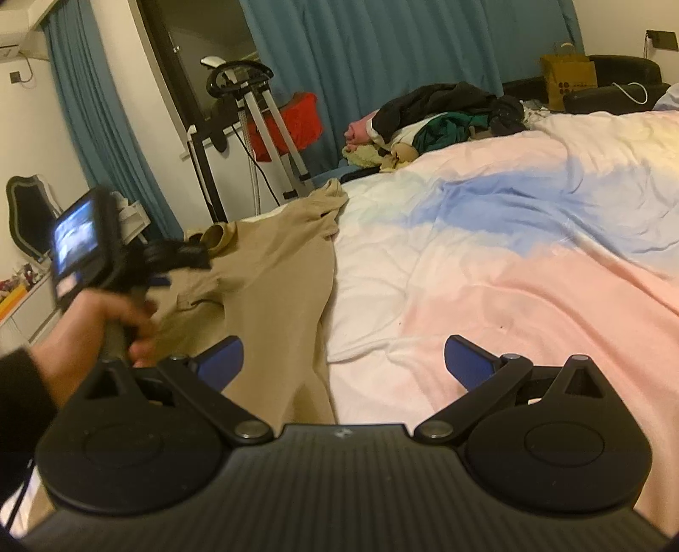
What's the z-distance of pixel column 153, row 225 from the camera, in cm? 166.6 cm
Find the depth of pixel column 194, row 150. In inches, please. 40.8 in
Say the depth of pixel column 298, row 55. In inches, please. 48.2 in
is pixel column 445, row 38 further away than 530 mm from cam yes
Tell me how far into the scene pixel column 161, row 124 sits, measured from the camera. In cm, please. 147.1 cm
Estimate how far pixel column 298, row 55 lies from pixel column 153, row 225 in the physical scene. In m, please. 1.281 m
